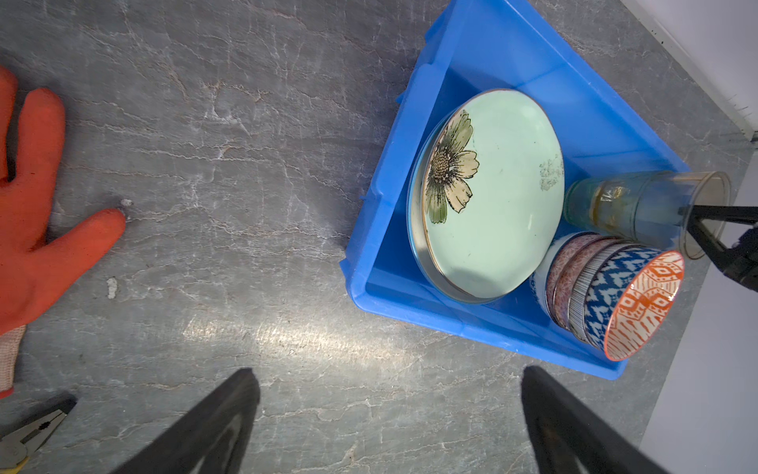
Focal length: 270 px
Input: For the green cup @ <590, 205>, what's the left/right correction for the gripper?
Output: 0.251 meters to the right.
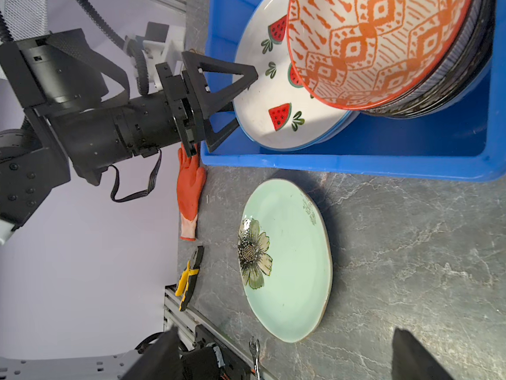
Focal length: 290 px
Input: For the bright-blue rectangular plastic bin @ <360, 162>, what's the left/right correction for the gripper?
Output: 0.056 meters to the right.
